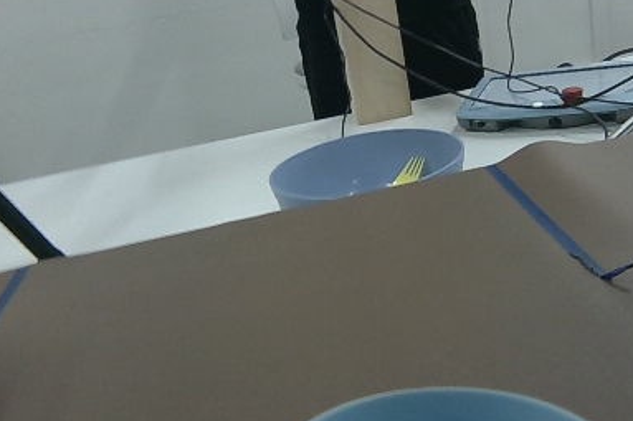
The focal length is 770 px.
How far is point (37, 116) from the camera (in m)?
2.361
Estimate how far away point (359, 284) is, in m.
0.503
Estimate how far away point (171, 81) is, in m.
2.411
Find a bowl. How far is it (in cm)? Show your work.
Location: (359, 162)
Opposite edges: (269, 184), (459, 140)
Size in pixels = √((459 − 269)² + (184 − 140)²) = 195 px
Actual size ≈ 19.6 cm
Depth = focal length × actual size / size in pixels = 770 × 19.6 / 195 = 77.4 cm
